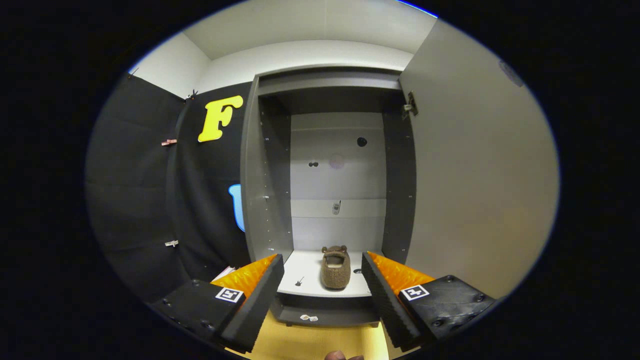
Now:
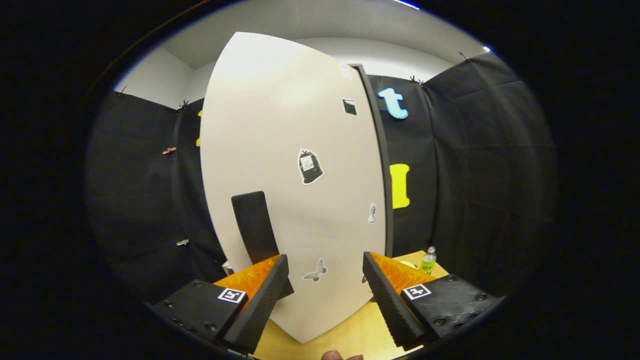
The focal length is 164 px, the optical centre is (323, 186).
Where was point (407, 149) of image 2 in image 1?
hidden
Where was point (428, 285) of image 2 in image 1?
on the gripper
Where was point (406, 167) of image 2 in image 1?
hidden
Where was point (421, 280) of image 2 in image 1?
on the gripper
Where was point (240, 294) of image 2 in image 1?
on the gripper
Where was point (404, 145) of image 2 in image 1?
hidden
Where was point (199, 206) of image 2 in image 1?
[193, 206]
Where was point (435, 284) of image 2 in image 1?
on the gripper
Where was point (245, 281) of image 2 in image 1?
on the gripper
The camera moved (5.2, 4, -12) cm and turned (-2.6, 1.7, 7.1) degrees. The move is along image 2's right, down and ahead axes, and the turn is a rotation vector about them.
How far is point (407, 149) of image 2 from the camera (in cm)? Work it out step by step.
Same point in image 1: hidden, so can't triangulate
Depth by eye ≈ 79.5 cm
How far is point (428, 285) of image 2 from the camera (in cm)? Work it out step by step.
Same point in image 1: it moves with the camera, so can't triangulate
Depth by eye ≈ 6.2 cm
